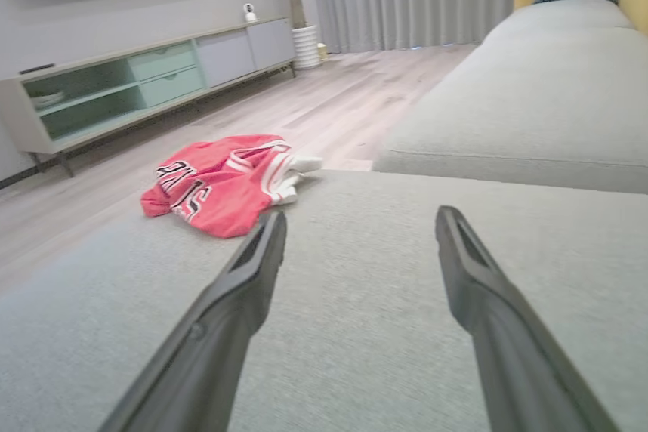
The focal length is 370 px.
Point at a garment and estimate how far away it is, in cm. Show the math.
Location: (229, 176)
Edges: (141, 202), (302, 174)
Span in pixels = √((302 - 141)² + (202 - 174)²) = 163 px
Physical span ≈ 21.7 cm
Distance = focal length × physical span / span in pixels = 370 × 21.7 / 163 = 49.3 cm
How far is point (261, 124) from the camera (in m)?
2.12
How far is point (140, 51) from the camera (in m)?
2.04
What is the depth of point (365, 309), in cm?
27.1
